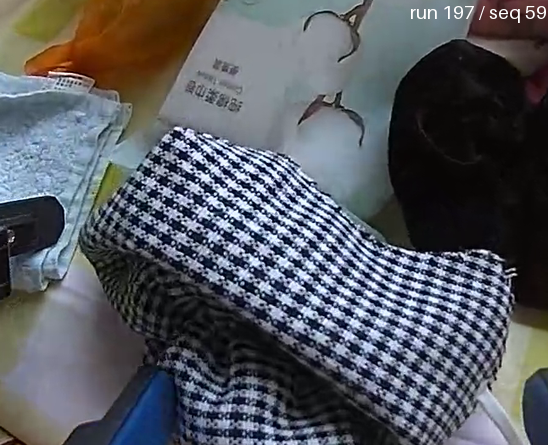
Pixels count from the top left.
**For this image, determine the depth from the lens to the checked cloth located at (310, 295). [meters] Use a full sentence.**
The checked cloth located at (310, 295) sits 0.111 meters from the camera.

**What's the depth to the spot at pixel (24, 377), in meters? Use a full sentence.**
The camera is separated from the spot at pixel (24, 377) by 0.174 meters.

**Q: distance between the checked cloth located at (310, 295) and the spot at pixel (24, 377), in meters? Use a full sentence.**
distance from the checked cloth located at (310, 295) to the spot at pixel (24, 377) is roughly 0.127 meters

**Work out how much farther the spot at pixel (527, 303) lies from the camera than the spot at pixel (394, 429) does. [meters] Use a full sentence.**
With the spot at pixel (394, 429) set to zero depth, the spot at pixel (527, 303) sits at 0.041 meters.

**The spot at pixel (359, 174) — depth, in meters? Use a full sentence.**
Measured from the camera, the spot at pixel (359, 174) is 0.157 meters away.

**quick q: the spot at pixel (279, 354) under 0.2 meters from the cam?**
yep

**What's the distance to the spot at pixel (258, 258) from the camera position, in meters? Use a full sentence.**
The spot at pixel (258, 258) lies at roughly 0.111 meters from the camera.

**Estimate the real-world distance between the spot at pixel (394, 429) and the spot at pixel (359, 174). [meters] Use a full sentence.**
The real-world distance between the spot at pixel (394, 429) and the spot at pixel (359, 174) is approximately 0.078 meters.

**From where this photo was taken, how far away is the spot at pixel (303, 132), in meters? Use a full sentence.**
Relative to the camera, the spot at pixel (303, 132) sits at a depth of 0.157 meters.

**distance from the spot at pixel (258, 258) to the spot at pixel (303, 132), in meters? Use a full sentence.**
Measured in 3D, the distance from the spot at pixel (258, 258) to the spot at pixel (303, 132) is 0.058 meters.

